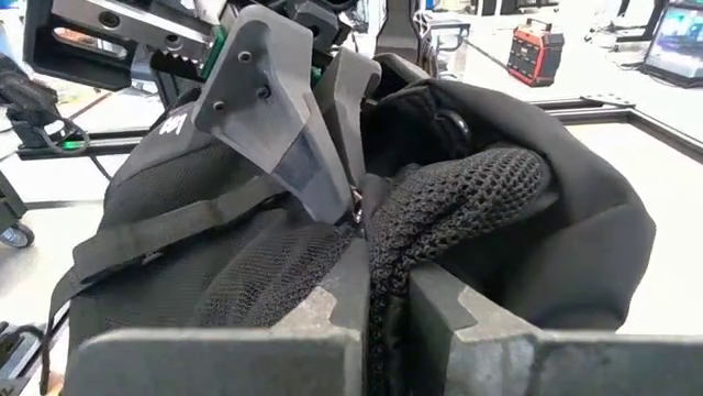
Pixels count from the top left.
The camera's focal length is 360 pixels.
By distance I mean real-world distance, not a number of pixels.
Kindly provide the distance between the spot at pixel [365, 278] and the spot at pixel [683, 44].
165.3 in.
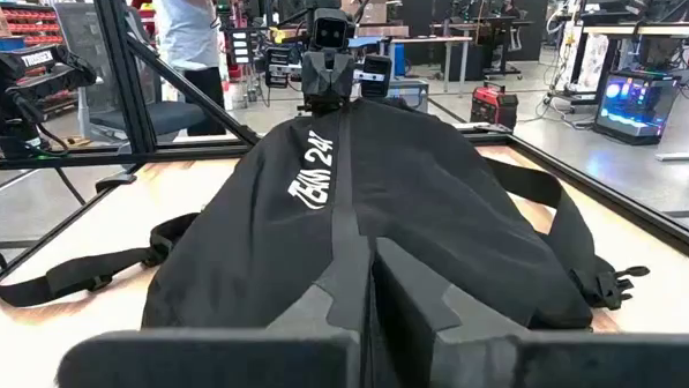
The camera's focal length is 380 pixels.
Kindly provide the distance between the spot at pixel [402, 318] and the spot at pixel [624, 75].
168.6 in.
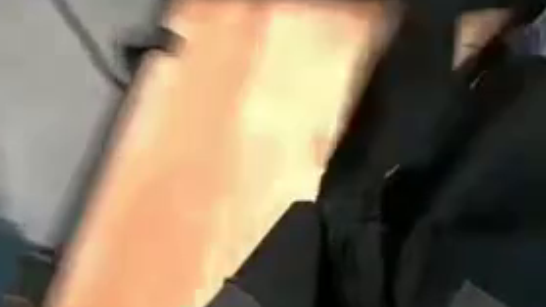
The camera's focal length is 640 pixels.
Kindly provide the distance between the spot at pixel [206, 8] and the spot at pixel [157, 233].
11.4 in.
